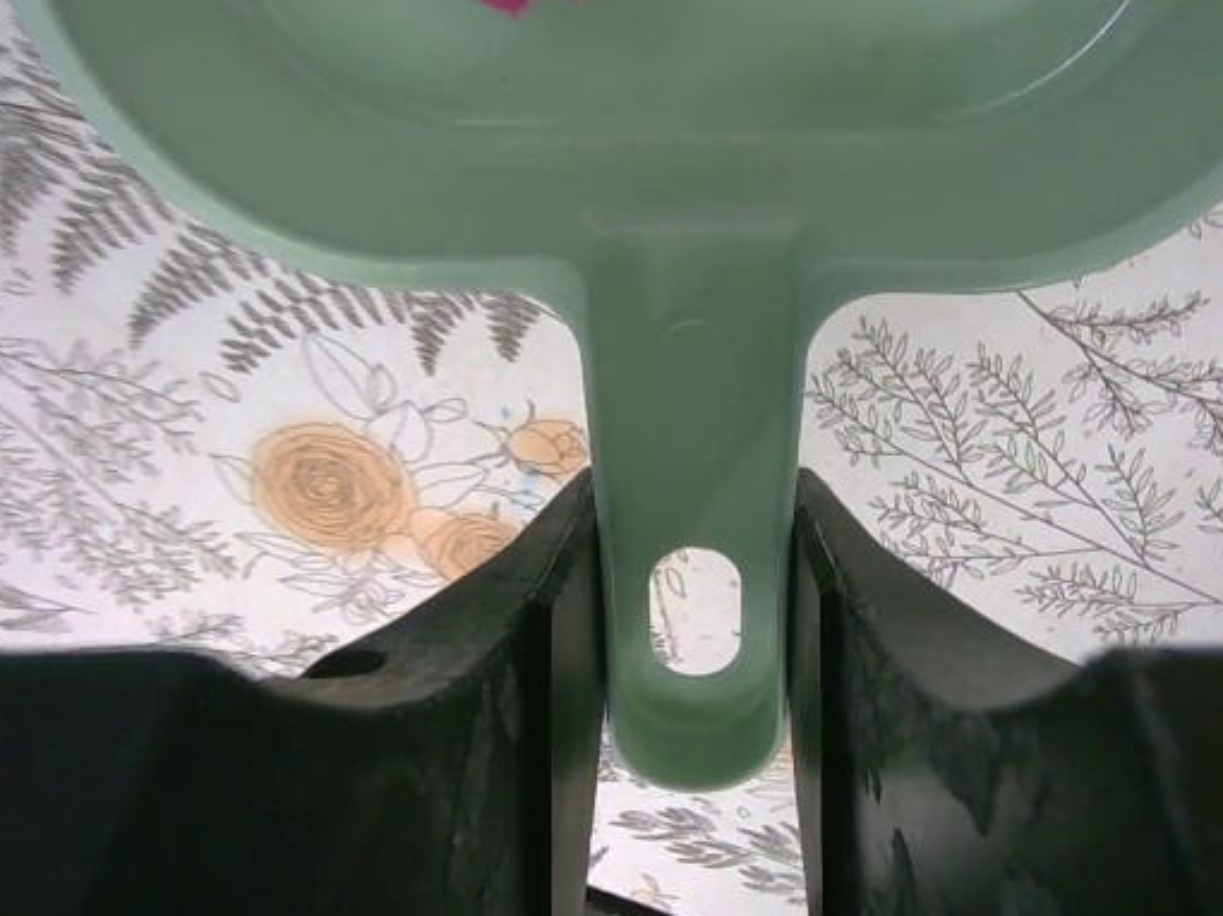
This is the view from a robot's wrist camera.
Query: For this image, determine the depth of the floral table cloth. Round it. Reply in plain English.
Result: The camera is 23 cm from the floral table cloth.
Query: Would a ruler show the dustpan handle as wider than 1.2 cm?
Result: Yes
